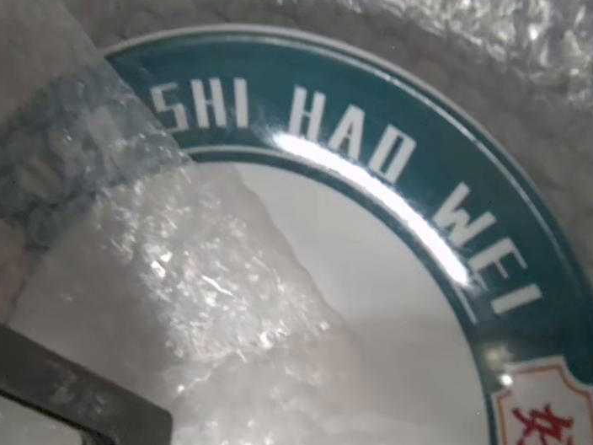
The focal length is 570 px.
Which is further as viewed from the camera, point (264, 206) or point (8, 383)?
point (264, 206)

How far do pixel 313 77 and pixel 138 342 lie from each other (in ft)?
0.251

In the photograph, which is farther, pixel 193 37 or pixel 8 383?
pixel 193 37

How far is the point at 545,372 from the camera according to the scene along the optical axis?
0.419 feet

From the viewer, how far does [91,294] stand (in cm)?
15.0

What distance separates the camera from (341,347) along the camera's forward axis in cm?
13.7

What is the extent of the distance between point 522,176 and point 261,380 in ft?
0.251

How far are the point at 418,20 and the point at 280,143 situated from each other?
0.043 metres

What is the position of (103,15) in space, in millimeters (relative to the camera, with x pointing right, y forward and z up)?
(-52, 155, 51)

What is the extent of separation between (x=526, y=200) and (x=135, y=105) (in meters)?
0.098

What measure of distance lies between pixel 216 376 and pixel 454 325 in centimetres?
6.0

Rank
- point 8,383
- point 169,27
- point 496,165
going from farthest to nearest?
point 169,27 → point 496,165 → point 8,383

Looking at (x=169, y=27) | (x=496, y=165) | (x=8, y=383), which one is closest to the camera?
(x=8, y=383)

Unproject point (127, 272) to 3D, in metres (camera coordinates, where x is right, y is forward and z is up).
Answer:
(-0.044, 0.147, -0.012)

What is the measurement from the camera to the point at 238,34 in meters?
0.143

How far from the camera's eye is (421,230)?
0.134m

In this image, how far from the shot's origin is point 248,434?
0.139m

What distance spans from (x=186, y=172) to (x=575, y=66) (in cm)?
9.4

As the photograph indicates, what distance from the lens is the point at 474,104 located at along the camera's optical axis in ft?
0.441

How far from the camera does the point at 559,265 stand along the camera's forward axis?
0.414ft

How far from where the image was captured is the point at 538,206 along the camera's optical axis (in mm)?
127

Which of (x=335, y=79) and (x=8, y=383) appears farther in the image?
(x=335, y=79)

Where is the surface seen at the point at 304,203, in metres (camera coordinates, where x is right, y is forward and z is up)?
(0.002, 0.140, 0.004)
